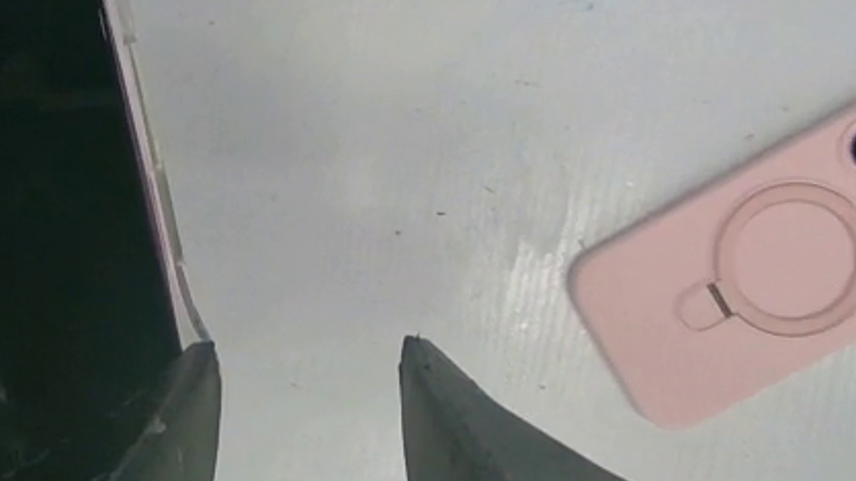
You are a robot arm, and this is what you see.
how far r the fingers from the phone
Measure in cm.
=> 23.6 cm
